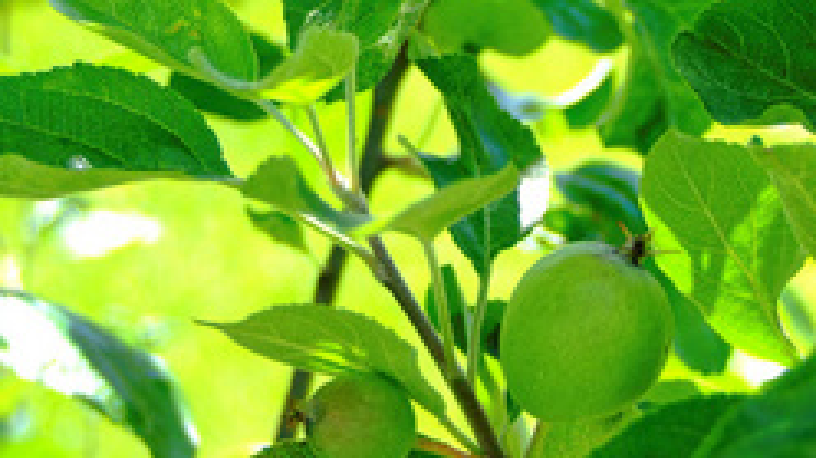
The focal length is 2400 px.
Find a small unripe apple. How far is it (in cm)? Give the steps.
Position in the image: (584, 331)
Edge pixels: (531, 413), (643, 245)
Size in pixels = √((643 - 531)² + (413 - 245)²) = 202 px
True size ≈ 3.9 cm
Distance = focal length · true size / size in pixels = 2400 · 3.9 / 202 = 46.3 cm
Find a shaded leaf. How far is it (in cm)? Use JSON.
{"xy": [54, 360], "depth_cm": 64.2}
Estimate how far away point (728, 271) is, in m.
0.495
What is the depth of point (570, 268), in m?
0.468
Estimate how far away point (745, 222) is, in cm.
48.8
